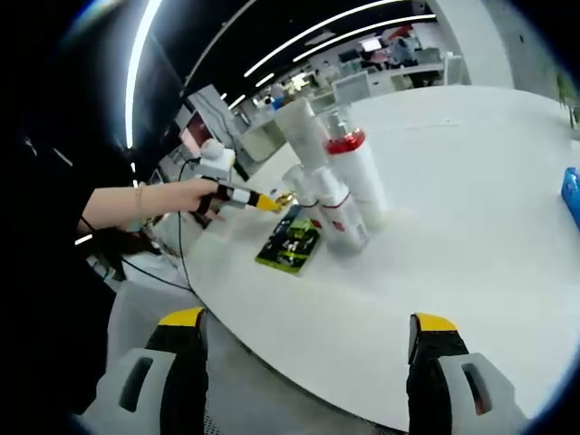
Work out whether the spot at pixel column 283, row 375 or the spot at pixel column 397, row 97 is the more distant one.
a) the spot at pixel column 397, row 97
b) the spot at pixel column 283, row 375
a
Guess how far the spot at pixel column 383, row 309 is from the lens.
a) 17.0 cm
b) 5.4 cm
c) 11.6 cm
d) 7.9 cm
a
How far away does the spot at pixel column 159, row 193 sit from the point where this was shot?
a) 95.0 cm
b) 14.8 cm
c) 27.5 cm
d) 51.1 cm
c
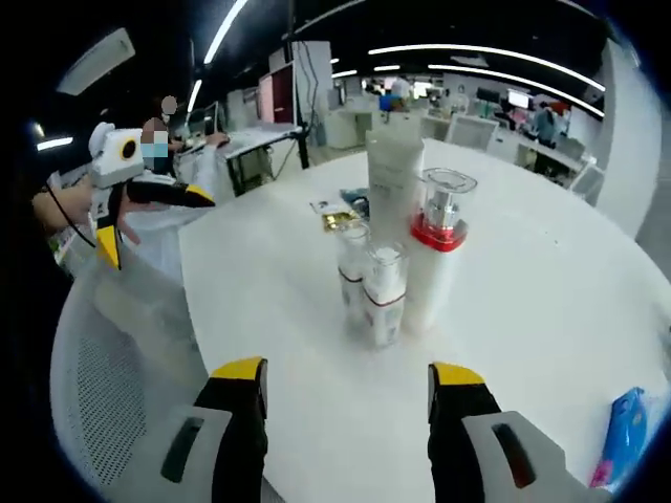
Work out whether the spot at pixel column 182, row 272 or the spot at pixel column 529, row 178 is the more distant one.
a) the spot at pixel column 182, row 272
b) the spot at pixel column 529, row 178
b
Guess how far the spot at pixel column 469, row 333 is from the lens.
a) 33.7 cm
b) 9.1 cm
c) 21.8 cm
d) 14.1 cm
c
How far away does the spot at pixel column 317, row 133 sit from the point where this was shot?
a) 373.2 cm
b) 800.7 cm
a
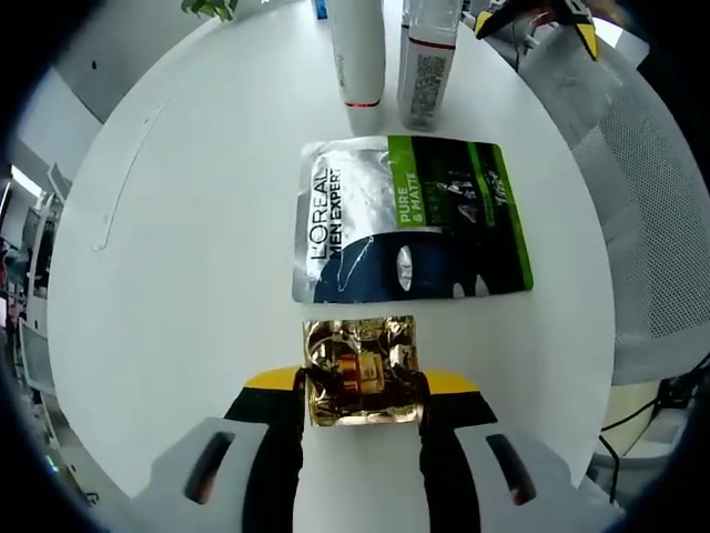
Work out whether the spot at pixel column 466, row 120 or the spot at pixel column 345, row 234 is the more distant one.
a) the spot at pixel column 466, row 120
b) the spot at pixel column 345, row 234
a
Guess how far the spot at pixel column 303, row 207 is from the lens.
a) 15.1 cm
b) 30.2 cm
a
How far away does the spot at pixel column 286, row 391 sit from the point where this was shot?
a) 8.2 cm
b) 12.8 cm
a
